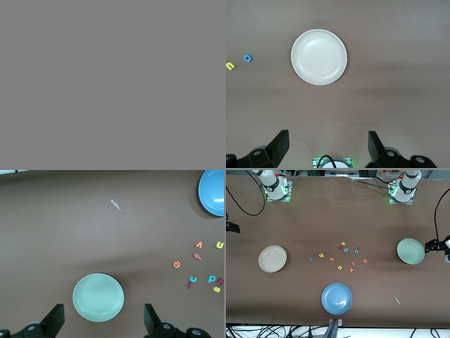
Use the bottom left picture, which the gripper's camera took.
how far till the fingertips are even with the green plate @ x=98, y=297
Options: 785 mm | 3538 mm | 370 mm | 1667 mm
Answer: 370 mm
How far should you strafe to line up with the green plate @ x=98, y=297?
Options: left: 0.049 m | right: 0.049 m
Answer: left: 0.049 m
